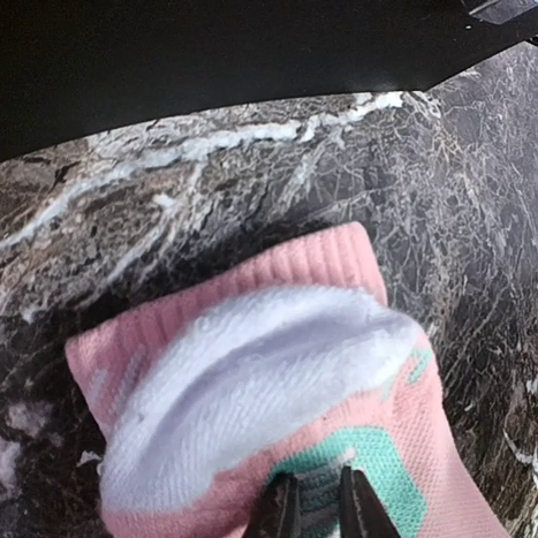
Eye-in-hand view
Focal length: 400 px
For a straight-on approach to the pink fabric seen at (335, 256), what lateral and vertical repositioning does the gripper need first, in cm? Reply in plain English. Answer: Depth aside, aligning with the pink fabric seen at (335, 256) needs a move of 0.5 centimetres right and 4.6 centimetres up.
How much approach distance remains between the fingertips and the pink fabric seen at (335, 256), in cm? Reply in plain English. Answer: Moving straight along its axis, the tool tip reaches the level of the pink fabric seen at (335, 256) after 3.9 centimetres.
